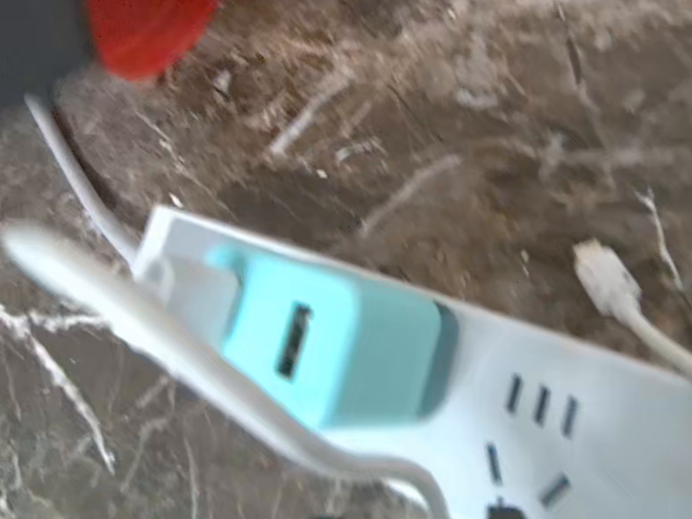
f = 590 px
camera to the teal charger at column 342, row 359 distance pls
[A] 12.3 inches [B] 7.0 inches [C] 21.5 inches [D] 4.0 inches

[D]

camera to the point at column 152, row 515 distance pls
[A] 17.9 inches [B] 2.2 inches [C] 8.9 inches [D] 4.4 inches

[C]

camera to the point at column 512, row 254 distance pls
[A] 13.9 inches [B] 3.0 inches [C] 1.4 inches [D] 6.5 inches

[D]

